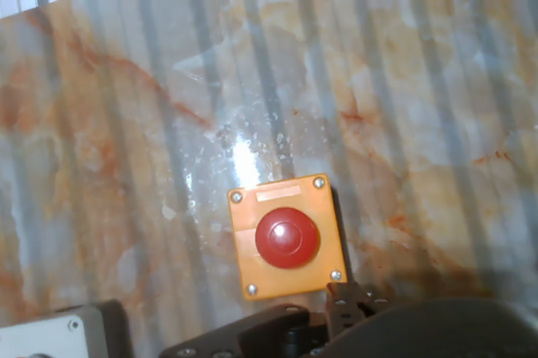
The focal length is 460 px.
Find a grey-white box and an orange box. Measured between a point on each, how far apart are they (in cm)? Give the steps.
Grey-white box: at (49, 343), depth: about 32.1 cm
Orange box: at (287, 238), depth: about 29.7 cm
Difference in the image plane: about 17.9 cm
Depth difference = 32.1 - 29.7 = 2.4 cm
Straight-line distance = sqrt(difference in the image plane^2 + depth difference^2) = sqrt(17.9^2 + 2.4^2) = 18.1 cm
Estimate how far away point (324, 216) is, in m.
0.316
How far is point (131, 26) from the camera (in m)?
0.406
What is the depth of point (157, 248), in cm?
39.0
